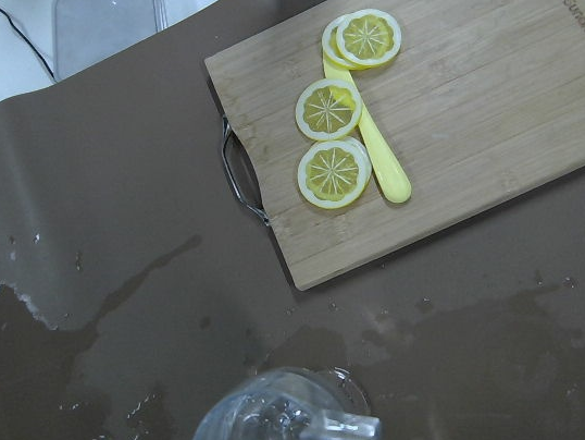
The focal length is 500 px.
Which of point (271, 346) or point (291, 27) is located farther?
point (291, 27)

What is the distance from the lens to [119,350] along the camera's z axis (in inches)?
17.14

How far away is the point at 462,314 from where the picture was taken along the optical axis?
387 mm

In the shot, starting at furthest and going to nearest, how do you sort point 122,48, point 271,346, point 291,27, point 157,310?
point 122,48, point 291,27, point 157,310, point 271,346

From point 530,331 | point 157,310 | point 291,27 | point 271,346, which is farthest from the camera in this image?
point 291,27

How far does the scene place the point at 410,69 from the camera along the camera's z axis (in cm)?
43.3

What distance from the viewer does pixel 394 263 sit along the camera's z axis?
16.07 inches

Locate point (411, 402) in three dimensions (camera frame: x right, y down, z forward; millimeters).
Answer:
(89, 137, 378)

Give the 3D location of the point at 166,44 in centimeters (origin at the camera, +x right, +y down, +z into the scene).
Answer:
(-12.8, -17.9, 51.1)

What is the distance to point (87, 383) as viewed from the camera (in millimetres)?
433

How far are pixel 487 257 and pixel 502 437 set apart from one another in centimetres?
13.1

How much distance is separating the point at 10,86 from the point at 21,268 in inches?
12.85

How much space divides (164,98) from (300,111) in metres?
0.147

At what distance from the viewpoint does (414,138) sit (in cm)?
41.6

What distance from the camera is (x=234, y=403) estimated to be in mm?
217

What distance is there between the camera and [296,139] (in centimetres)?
43.6

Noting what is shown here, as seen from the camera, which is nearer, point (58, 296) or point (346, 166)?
point (346, 166)

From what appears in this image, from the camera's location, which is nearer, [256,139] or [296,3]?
[256,139]

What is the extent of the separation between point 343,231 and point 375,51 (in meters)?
0.160

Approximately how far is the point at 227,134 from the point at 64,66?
11.56 inches

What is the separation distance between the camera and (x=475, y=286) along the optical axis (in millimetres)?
391

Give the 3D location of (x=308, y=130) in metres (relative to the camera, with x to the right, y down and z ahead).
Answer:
(0.014, -0.077, 0.430)

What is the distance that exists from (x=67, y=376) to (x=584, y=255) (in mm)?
435
